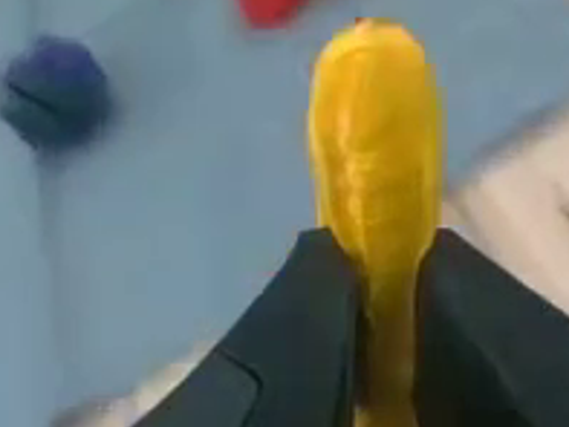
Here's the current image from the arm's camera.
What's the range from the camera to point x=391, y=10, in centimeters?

36.8 centimetres

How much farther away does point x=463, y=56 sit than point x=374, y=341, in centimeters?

22.5 centimetres

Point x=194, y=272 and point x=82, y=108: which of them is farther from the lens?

point x=82, y=108

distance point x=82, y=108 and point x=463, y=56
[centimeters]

17.7 centimetres

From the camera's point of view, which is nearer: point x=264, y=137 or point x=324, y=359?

point x=324, y=359

